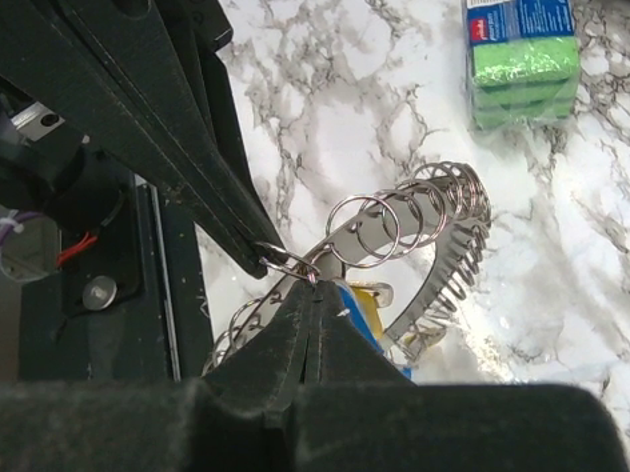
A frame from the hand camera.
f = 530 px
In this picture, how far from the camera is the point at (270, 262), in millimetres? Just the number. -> 156
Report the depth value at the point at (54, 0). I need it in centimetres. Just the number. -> 11.6
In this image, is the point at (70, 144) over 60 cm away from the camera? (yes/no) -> No.
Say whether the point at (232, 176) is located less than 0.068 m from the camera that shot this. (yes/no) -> No.
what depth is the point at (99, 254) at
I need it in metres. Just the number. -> 0.454
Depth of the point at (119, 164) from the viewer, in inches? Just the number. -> 19.1
